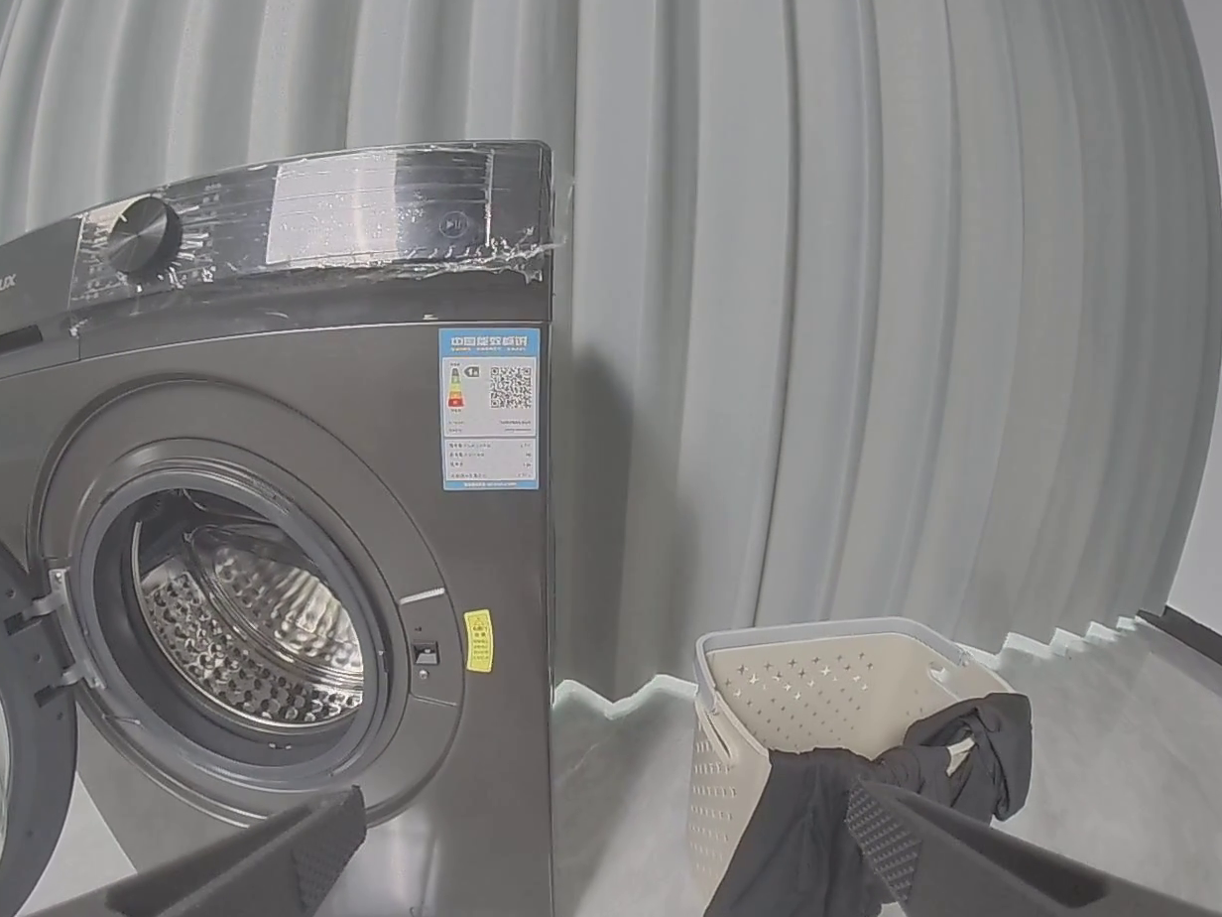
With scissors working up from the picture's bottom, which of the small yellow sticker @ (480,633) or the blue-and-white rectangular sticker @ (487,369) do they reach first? the small yellow sticker
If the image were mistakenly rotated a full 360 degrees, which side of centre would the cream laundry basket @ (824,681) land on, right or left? right
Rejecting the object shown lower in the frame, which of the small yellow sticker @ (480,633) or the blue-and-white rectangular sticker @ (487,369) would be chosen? the blue-and-white rectangular sticker
